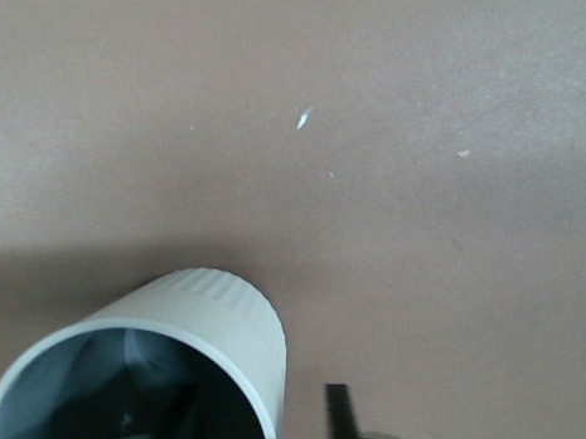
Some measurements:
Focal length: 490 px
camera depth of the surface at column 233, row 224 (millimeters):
225
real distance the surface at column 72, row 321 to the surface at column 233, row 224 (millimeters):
89
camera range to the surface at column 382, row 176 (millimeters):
220
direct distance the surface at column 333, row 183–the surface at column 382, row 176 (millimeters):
22
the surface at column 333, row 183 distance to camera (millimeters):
222
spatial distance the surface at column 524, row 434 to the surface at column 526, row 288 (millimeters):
70
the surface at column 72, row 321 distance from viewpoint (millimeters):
226
